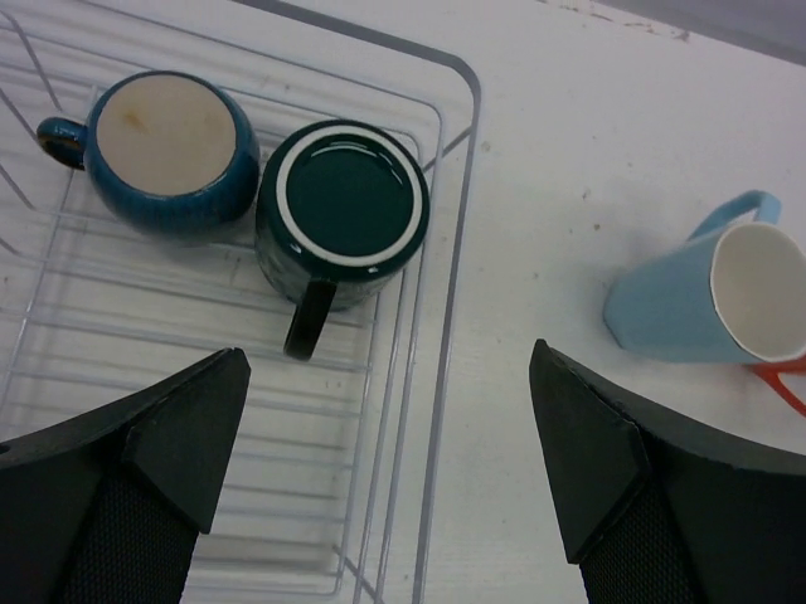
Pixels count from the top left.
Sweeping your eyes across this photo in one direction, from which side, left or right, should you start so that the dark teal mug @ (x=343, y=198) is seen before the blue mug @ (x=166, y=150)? Right.
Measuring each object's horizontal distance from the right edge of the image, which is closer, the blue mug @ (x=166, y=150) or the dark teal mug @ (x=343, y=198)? The dark teal mug.
